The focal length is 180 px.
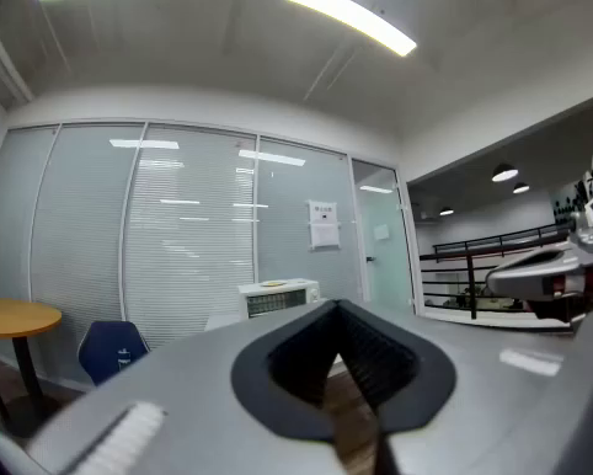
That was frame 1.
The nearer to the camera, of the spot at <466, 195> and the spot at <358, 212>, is the spot at <358, 212>.
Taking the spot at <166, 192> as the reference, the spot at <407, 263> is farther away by 0.86 m.
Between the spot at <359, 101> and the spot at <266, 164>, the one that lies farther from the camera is the spot at <359, 101>.
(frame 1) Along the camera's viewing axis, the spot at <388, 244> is 2.14 m out.
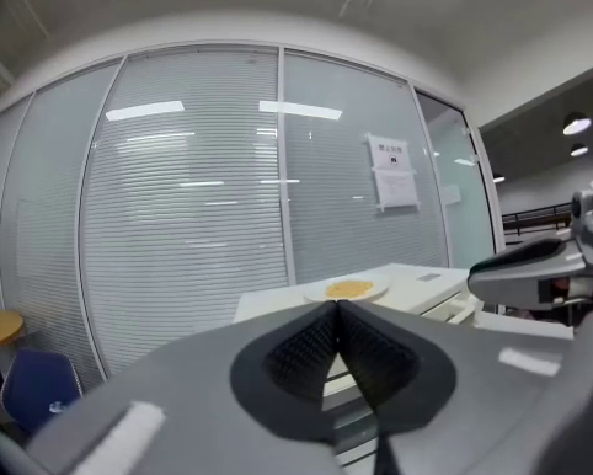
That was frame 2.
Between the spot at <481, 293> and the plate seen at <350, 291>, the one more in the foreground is the spot at <481, 293>.
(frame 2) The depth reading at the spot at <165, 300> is 0.73 m.
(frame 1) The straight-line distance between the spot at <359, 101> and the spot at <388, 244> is 2.13 m.
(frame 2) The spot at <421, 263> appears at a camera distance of 0.98 m.
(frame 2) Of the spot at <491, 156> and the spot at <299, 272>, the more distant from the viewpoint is the spot at <491, 156>.
